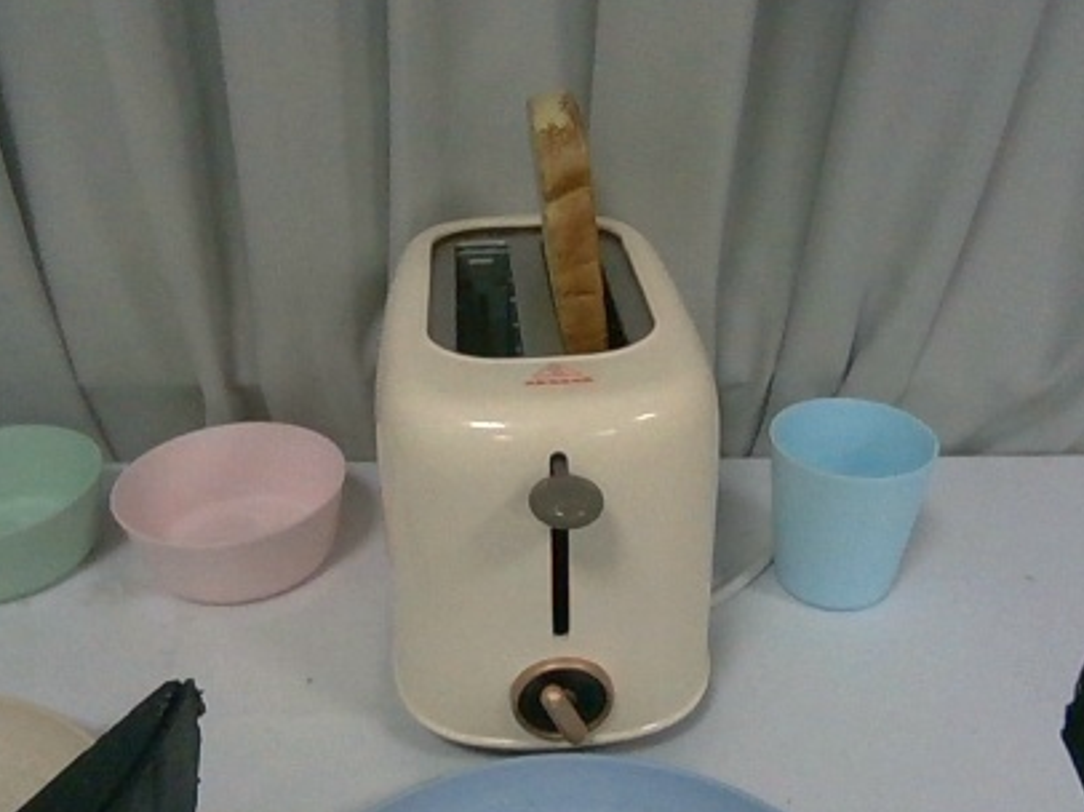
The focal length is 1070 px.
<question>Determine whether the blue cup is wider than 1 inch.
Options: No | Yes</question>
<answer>Yes</answer>
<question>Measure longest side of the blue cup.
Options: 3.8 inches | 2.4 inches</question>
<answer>3.8 inches</answer>
